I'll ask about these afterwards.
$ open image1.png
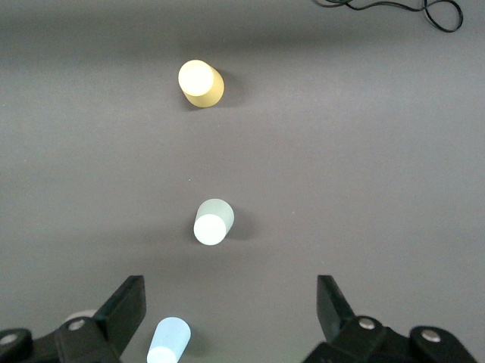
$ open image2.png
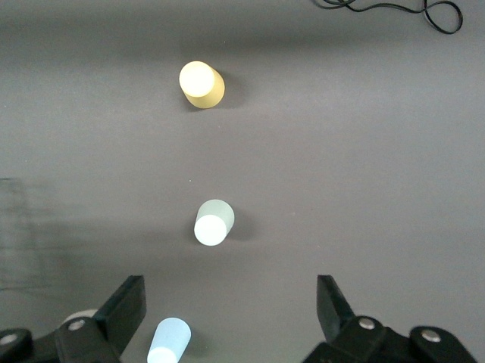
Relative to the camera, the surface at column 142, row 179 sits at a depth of 586 millimeters.
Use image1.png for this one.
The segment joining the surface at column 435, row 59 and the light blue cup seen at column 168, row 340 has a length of 737 millimeters.
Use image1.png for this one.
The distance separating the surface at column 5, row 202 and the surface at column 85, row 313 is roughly 285 millimeters.
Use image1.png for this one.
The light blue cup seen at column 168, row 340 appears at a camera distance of 565 millimeters.
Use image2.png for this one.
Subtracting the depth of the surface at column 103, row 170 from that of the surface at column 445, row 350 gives -495 millimeters.
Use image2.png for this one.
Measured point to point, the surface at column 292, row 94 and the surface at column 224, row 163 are 185 millimeters apart.
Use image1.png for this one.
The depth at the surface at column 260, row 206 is 588 millimeters.
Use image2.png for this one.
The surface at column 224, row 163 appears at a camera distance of 578 millimeters.
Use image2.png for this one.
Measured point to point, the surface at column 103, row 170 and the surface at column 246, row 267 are 352 millimeters apart.
